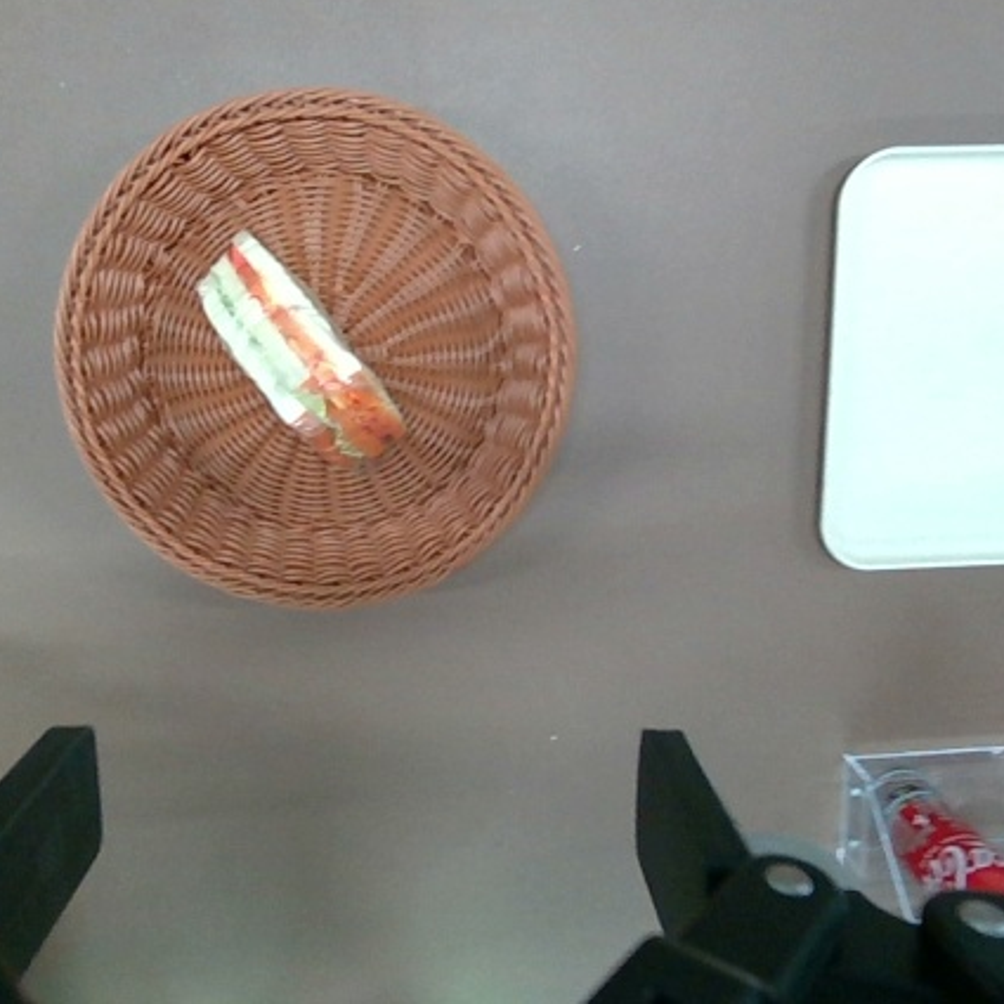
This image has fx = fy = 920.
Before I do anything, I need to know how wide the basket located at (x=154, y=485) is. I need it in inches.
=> about 11.4 inches
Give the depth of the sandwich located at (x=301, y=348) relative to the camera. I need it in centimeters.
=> about 47.2 centimeters
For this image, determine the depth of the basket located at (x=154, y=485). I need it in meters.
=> about 0.549 meters
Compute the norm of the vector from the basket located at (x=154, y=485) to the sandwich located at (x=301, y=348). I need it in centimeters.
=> about 14.6 centimeters
